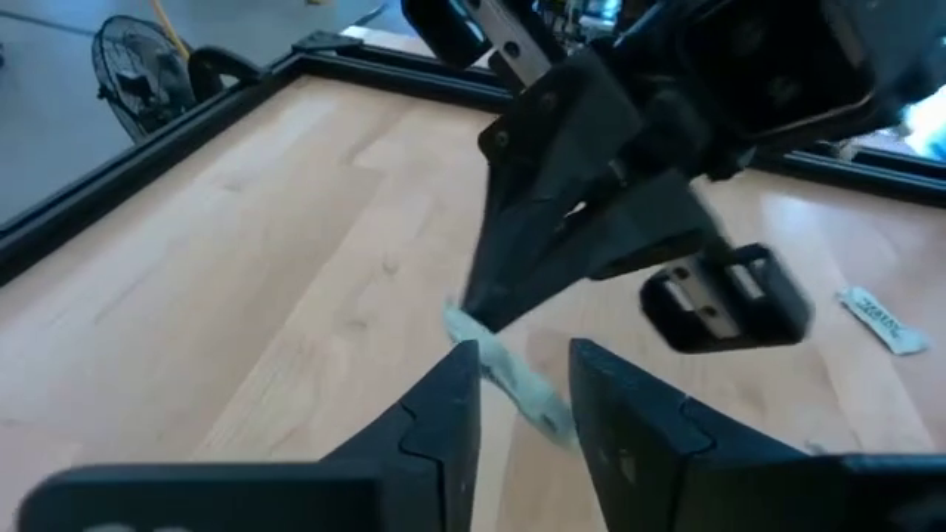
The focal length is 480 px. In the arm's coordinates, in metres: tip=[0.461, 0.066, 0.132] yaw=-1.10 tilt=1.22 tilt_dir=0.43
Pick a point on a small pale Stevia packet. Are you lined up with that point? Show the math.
Small pale Stevia packet: pixel (905, 340)
Where the gripper would land, going straight down: below the image
Gap right in the image ≈ 0.304 m
Gap up in the image ≈ 0.149 m
Image right, in the arm's axes = (cos(yaw), sin(yaw)) = (cos(-1.10), sin(-1.10)) = (0.454, -0.891)
Image up, in the arm's axes = (-sin(yaw), cos(yaw)) = (0.891, 0.454)
Move = gap right · image right + gap up · image up = 0.304 · (0.454, -0.891) + 0.149 · (0.891, 0.454) = (0.271, -0.203) m
Goal = tip + move = (0.461, 0.066) + (0.271, -0.203) = (0.732, -0.137) m
Length of the move = √(0.271² + (-0.203)²) = 0.339 m
Lined up (within 0.02 m)? 0.339 ≥ 0.02, so no
